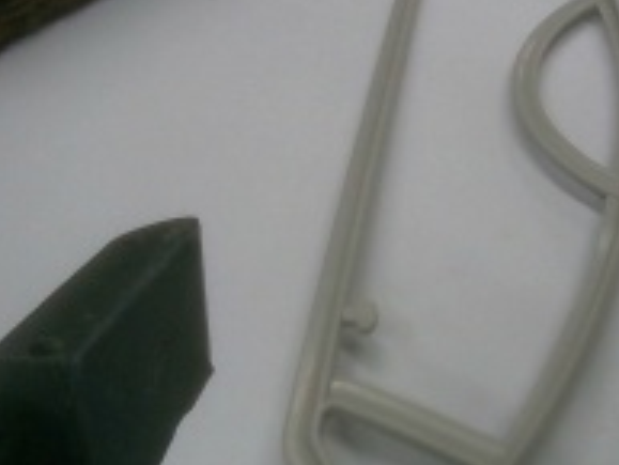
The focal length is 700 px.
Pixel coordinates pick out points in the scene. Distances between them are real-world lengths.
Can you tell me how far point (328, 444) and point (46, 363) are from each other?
13.6 cm

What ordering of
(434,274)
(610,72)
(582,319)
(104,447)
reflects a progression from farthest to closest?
1. (610,72)
2. (434,274)
3. (582,319)
4. (104,447)

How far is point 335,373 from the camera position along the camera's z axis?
203mm

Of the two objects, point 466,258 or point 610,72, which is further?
point 610,72

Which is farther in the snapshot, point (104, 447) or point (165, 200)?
point (165, 200)

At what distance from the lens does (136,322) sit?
0.264 feet

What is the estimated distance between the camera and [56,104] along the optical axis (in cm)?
32.2

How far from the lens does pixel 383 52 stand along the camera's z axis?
0.967ft

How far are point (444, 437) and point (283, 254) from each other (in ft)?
0.278

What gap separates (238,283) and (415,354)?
6.5cm

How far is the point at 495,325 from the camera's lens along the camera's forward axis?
0.668ft

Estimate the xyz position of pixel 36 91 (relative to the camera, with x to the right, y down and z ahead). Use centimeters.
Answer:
(-12.3, -6.5, 33.2)

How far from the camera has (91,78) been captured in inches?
13.00

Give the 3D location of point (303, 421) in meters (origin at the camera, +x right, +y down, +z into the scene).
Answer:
(-0.001, 0.051, 0.193)

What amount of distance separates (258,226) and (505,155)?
0.302 feet

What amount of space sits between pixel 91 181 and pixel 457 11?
0.172 meters

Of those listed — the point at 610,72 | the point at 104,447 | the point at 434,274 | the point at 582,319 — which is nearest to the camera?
the point at 104,447

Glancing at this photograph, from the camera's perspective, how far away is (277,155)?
0.271 meters

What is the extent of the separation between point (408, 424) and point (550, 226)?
0.270ft

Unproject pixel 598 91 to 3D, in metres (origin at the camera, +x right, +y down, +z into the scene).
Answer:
(0.111, -0.054, 0.256)

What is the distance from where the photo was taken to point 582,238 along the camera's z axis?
21.6cm

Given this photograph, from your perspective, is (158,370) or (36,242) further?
(36,242)

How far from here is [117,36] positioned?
1.144ft
